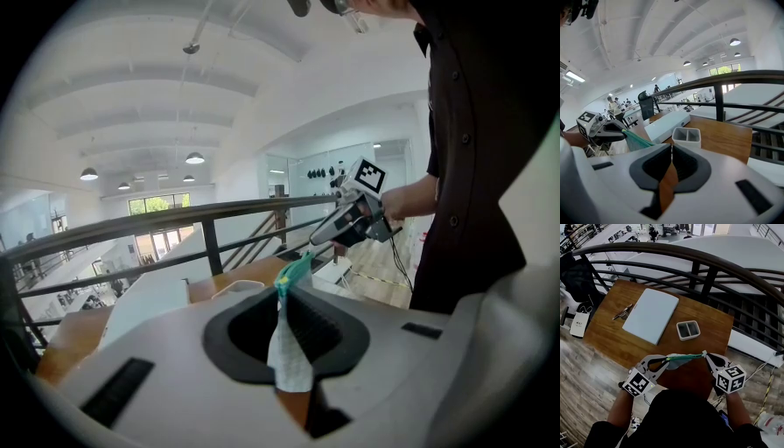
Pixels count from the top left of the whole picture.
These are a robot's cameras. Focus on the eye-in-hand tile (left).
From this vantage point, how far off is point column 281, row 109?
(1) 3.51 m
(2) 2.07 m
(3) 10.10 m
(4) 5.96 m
(2) 2.07 m
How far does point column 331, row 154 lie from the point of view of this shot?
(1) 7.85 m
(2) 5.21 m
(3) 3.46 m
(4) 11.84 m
(3) 3.46 m
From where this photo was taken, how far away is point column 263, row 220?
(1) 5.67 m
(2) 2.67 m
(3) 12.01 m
(2) 2.67 m
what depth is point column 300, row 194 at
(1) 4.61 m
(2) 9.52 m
(1) 4.61 m
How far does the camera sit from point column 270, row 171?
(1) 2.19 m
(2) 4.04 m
(2) 4.04 m
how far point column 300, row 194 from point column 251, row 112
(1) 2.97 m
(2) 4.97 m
(1) 2.97 m
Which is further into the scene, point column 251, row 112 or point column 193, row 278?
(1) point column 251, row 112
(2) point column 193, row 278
(1) point column 251, row 112
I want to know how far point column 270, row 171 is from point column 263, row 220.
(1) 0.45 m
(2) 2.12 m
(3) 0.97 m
(2) 2.12 m
